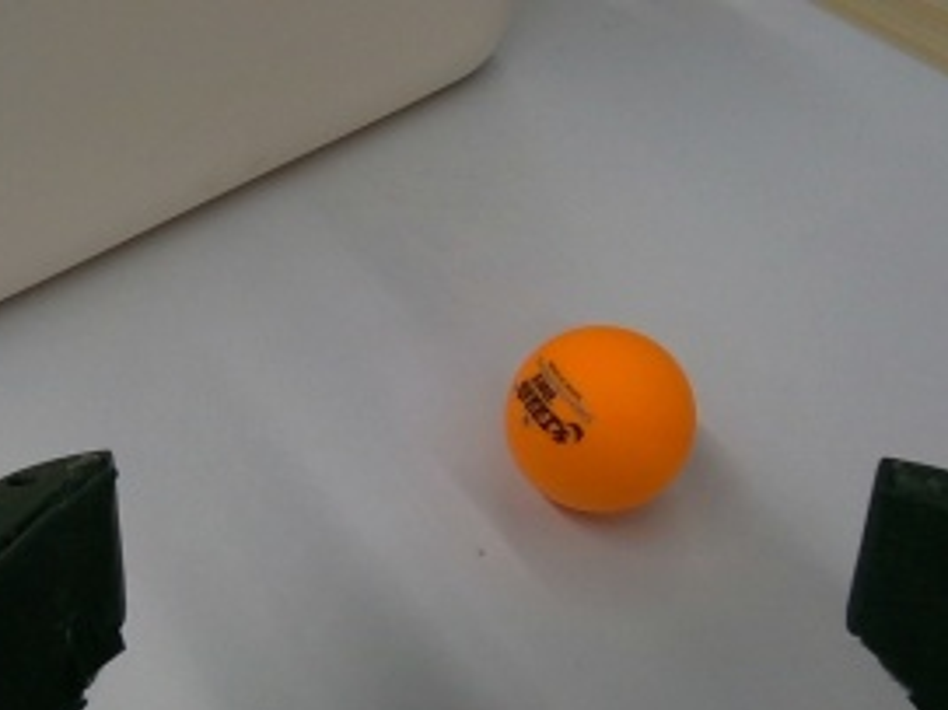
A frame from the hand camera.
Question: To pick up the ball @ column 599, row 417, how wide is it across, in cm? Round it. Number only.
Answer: 4

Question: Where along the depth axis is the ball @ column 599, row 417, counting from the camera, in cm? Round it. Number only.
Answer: 15

